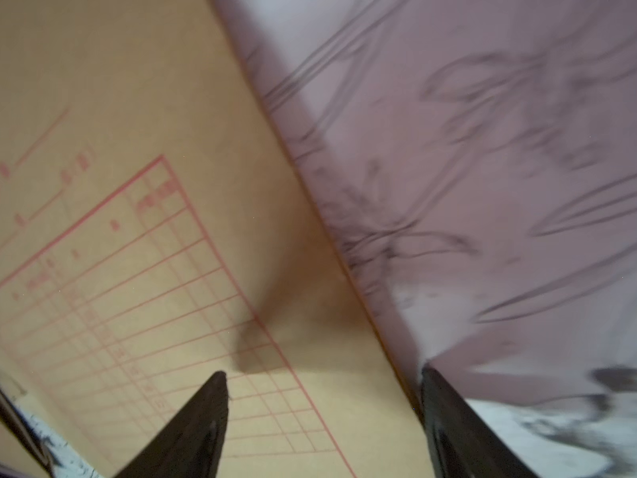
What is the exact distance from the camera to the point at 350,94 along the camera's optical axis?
67mm

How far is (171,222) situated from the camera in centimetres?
8.7

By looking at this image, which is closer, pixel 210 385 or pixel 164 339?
pixel 210 385

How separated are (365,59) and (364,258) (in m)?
0.050

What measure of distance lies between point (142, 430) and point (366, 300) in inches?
6.11

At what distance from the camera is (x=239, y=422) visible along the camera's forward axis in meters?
0.124

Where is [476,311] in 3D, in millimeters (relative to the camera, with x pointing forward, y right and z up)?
(81, 48, -20)

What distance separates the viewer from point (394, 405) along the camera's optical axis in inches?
3.71

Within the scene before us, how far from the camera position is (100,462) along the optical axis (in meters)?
0.188

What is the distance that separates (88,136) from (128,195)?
18 millimetres

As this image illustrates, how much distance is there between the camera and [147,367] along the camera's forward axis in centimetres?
12.7

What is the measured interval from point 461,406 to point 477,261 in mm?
38

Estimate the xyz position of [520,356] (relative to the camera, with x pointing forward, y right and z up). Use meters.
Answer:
(0.082, 0.062, -0.034)

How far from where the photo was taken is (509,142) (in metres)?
0.062

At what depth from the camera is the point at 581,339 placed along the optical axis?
7.5cm

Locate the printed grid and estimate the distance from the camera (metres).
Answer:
(113, 290), 0.110 metres

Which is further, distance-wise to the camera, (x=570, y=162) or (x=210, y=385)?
(x=210, y=385)
